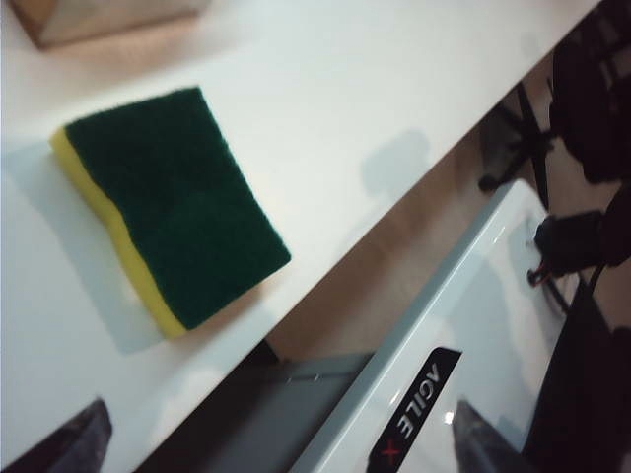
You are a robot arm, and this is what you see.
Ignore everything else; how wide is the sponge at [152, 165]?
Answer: Something like 68mm.
